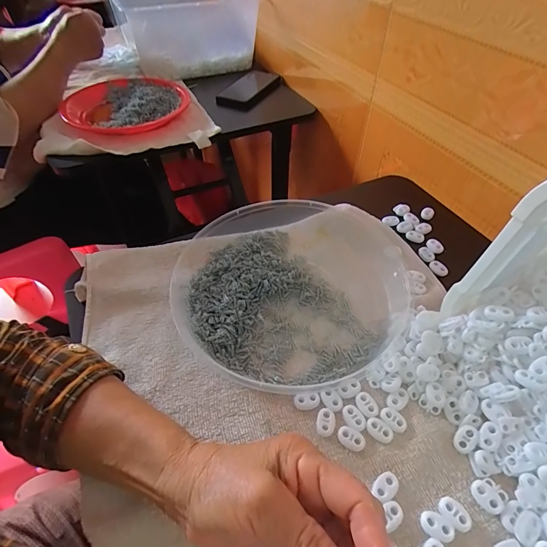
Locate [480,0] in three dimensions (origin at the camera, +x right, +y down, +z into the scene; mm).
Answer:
(224, -296, 381)

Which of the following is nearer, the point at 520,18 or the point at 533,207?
the point at 533,207

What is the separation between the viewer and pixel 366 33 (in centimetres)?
87.1

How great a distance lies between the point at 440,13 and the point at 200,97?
552 mm

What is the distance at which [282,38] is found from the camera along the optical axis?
830 mm

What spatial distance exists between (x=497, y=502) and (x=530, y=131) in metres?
0.36

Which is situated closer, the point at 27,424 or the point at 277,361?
the point at 27,424

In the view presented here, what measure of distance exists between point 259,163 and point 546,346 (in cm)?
116.9

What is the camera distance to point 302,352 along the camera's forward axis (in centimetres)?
33.8

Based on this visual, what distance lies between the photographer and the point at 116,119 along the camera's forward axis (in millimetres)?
672

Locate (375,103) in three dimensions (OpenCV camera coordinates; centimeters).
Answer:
(16.6, -27.8, 57.5)

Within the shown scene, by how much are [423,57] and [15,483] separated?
1.00 m

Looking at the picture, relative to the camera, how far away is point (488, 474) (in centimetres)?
26.9

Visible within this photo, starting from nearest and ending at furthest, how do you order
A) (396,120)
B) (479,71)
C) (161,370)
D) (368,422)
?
(368,422), (161,370), (479,71), (396,120)

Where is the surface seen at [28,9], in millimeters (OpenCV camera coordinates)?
(-972, -1048, 1395)

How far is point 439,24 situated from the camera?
1.424 feet

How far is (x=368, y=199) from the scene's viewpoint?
0.59m

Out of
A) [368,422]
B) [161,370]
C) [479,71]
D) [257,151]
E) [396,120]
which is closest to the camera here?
[368,422]

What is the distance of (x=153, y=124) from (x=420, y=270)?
1.728 feet

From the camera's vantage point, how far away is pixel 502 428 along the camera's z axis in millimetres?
276

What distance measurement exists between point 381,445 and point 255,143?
1.14m

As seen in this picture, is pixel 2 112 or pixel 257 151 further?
pixel 257 151

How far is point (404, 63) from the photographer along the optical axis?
0.49 meters
